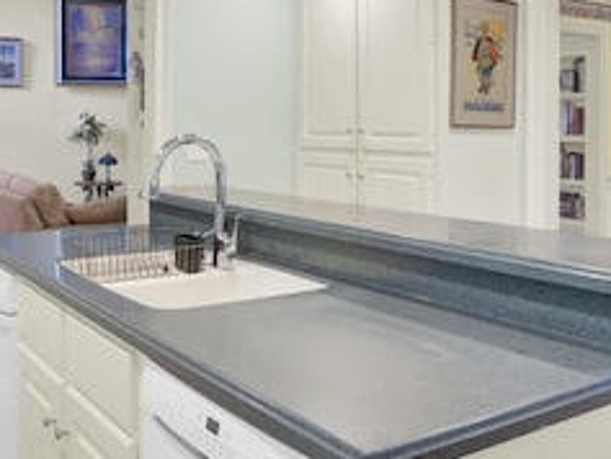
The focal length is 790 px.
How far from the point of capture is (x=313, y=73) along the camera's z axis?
175 inches

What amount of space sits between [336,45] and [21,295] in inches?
102

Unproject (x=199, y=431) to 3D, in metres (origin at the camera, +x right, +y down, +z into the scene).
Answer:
(-0.17, 0.32, 1.30)

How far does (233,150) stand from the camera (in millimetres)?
4391

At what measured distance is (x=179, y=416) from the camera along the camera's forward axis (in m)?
1.37

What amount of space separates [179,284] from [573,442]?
1.13 meters

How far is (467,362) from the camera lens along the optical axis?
1.37 m

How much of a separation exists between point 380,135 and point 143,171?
4.30 feet

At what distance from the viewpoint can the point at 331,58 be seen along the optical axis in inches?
170

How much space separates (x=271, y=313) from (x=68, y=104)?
7278 millimetres

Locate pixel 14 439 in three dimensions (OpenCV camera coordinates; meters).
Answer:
(-0.82, 0.58, 2.29)

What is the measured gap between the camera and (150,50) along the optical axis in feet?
13.6

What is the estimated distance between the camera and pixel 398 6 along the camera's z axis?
3.87m

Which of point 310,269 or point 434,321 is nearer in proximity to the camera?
point 434,321

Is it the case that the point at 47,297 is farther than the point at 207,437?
Yes

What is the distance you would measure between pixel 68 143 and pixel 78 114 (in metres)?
0.33

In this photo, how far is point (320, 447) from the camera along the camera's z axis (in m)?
1.05

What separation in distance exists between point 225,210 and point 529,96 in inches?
89.9

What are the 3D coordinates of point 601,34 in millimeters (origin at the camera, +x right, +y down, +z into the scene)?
(2536, -1677, 6604)

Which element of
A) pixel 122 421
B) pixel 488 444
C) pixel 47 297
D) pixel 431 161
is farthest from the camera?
pixel 431 161

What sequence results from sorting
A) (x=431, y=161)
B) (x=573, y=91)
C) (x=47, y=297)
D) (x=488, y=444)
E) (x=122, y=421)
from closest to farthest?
(x=488, y=444), (x=122, y=421), (x=47, y=297), (x=431, y=161), (x=573, y=91)

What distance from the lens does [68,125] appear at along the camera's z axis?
8.36 meters
